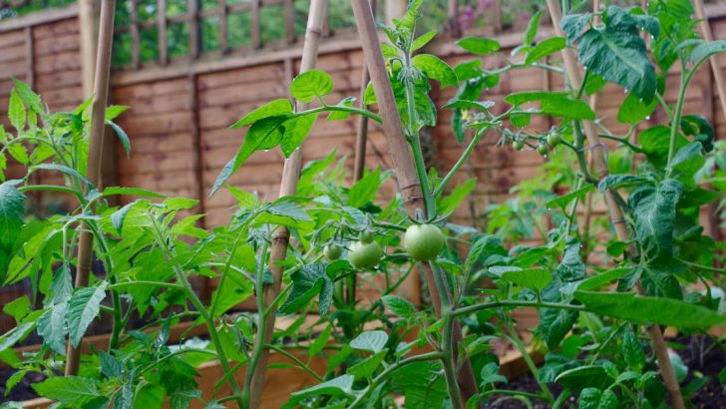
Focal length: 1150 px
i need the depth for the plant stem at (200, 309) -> 109.3 centimetres.
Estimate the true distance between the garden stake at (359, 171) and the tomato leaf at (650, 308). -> 86.2 centimetres.
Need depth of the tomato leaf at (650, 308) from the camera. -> 89.1 centimetres.
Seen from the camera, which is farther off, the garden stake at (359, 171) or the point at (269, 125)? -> The garden stake at (359, 171).
